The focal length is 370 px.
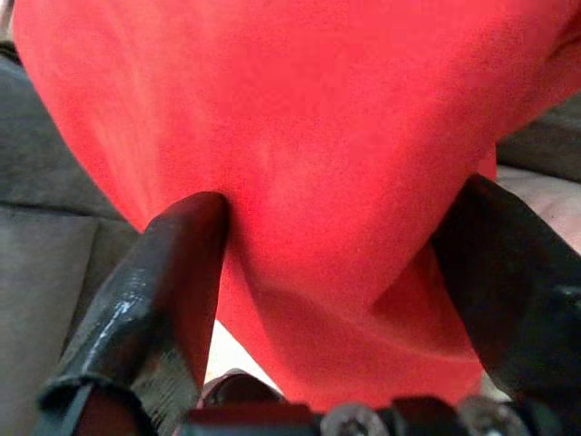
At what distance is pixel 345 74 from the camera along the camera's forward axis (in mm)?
67

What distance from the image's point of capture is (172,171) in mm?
105

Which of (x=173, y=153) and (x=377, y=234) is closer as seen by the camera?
(x=377, y=234)

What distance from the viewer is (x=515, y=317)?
0.065 metres

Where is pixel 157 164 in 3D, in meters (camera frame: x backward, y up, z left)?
(-0.109, 0.015, 0.039)

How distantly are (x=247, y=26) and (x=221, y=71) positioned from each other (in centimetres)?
1.1

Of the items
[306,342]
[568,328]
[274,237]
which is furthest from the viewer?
[306,342]

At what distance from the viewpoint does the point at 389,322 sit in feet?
0.258

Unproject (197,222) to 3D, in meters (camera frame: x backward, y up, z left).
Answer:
(-0.071, -0.001, 0.018)

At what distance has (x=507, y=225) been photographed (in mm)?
66

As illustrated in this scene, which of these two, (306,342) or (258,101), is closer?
(258,101)

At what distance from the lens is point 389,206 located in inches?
2.51

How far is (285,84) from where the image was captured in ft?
0.244

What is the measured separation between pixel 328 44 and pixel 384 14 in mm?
11

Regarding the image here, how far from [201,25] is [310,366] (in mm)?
95

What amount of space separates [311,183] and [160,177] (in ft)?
0.188

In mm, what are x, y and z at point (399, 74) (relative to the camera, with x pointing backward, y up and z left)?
(-61, 24, -19)

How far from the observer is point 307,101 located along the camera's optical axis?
0.238 ft

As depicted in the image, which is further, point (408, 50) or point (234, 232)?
point (234, 232)

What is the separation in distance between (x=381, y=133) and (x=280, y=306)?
0.053m

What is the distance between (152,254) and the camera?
63 millimetres

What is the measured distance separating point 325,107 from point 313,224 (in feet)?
0.074

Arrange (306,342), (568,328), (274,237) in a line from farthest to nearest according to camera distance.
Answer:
(306,342) > (274,237) > (568,328)
